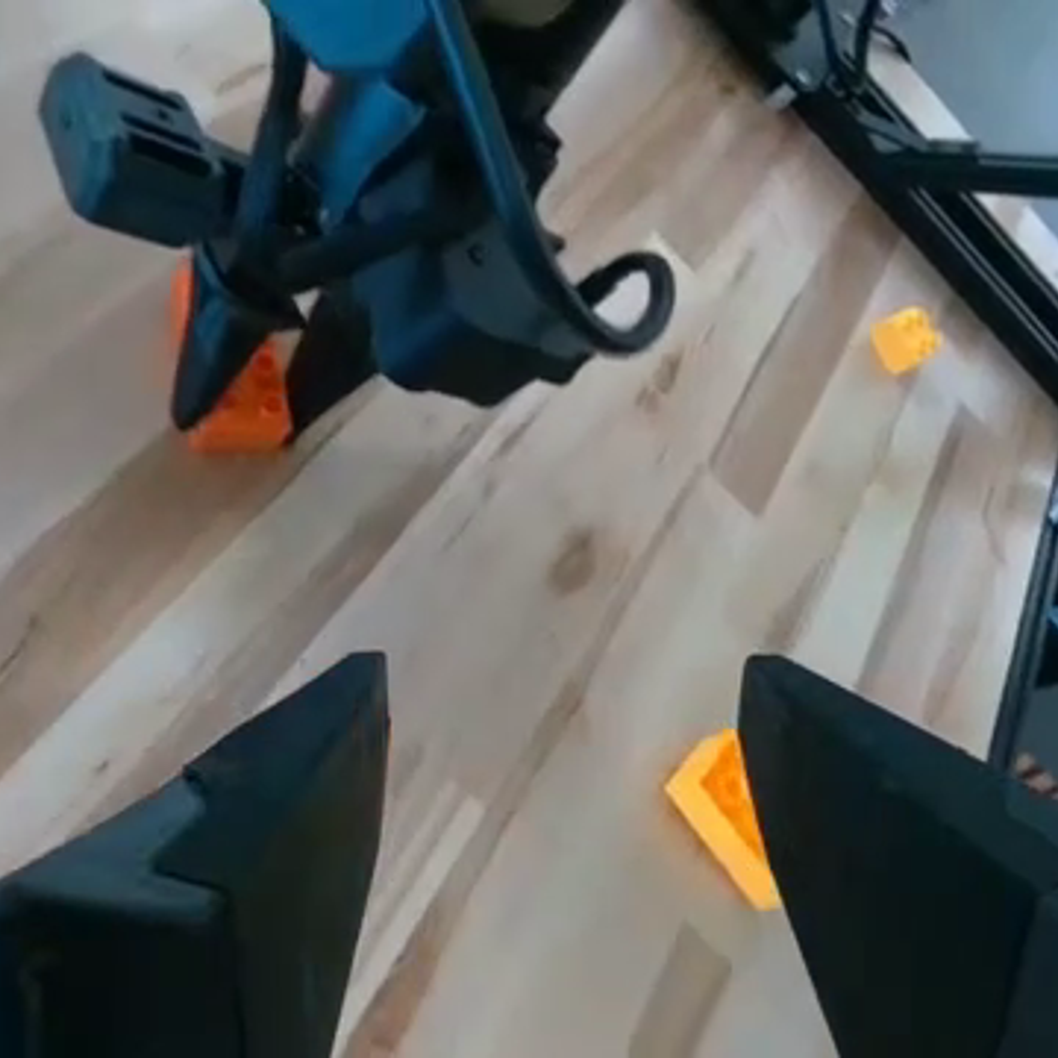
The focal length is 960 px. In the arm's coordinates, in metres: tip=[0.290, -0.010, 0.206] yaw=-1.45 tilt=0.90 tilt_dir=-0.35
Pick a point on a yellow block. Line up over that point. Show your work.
Yellow block: at (706, 789)
Going straight down, the gripper lands at: (162, 865)
Gap right in the image ≈ 0.204 m
Gap up in the image ≈ 0.039 m
Image right, in the arm's axes = (cos(yaw), sin(yaw)) = (cos(-1.45), sin(-1.45)) = (0.121, -0.993)
Image up, in the arm's axes = (-sin(yaw), cos(yaw)) = (0.993, 0.121)
Move = gap right × image right + gap up × image up = 0.204 × (0.121, -0.993) + 0.039 × (0.993, 0.121) = (0.063, -0.198) m
Target = tip + move = (0.290, -0.010) + (0.063, -0.198) = (0.353, -0.208) m
Distance to move = √(0.063² + (-0.198)²) = 0.208 m
Already lined up (within 0.02 m)? 0.208 ≥ 0.02, so no
